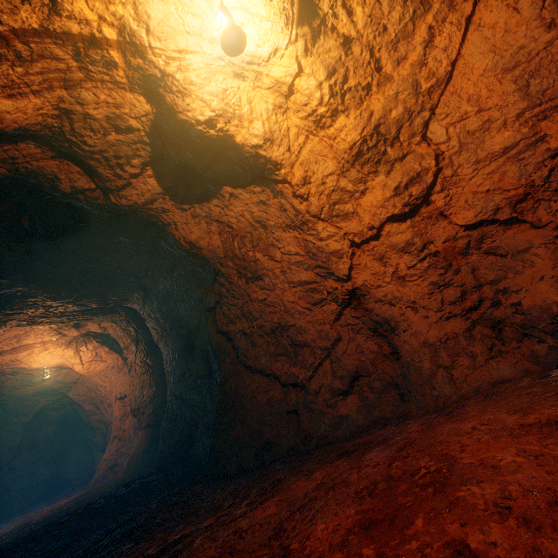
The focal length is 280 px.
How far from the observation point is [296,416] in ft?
13.7

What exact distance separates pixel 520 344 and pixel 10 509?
1707cm

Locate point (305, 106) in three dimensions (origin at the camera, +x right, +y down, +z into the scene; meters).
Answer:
(0.33, -2.11, 3.42)

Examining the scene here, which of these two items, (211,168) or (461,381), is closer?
(461,381)

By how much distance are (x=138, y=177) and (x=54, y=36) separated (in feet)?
6.23

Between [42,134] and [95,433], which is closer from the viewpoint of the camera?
[42,134]

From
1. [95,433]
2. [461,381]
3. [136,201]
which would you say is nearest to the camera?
[461,381]

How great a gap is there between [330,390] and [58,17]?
512 centimetres

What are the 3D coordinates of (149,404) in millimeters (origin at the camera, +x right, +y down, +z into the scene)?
(-3792, 3690, 8172)

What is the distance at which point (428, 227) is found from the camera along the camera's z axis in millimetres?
3465

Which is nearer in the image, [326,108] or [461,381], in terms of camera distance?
[461,381]

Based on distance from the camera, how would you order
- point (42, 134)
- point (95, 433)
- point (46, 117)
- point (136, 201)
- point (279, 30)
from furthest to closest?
point (95, 433) > point (136, 201) > point (42, 134) > point (46, 117) > point (279, 30)

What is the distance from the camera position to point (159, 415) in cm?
786

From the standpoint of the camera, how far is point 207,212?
5.15 meters

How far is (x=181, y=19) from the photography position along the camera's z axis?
2.82 meters

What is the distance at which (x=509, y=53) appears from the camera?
2.79m

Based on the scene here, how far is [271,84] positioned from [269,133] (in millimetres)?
536

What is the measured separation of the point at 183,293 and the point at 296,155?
461cm

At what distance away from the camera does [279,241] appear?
4805mm

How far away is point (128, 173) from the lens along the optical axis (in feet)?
14.2

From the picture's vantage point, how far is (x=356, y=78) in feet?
10.9

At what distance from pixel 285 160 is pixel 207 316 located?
3.75 meters

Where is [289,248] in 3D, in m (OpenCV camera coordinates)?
(0.19, -0.51, 4.74)
